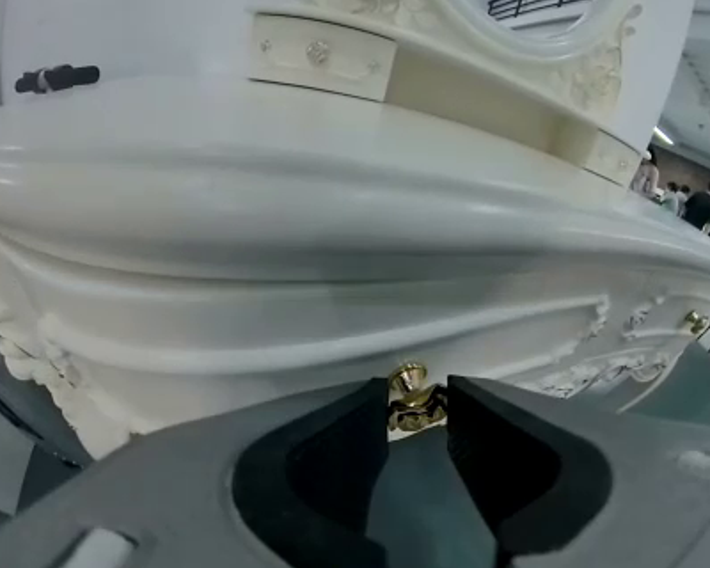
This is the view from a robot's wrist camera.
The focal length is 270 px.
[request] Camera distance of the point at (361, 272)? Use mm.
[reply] Close to 91 millimeters.
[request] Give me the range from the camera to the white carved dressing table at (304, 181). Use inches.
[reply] About 2.1 inches.
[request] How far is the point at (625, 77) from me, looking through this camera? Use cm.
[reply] I'd say 29.1 centimeters.
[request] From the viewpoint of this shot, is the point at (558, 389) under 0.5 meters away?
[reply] yep
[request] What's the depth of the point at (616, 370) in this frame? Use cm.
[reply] It's about 22.9 centimeters away.
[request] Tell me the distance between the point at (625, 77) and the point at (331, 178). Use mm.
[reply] Just about 770 millimeters.
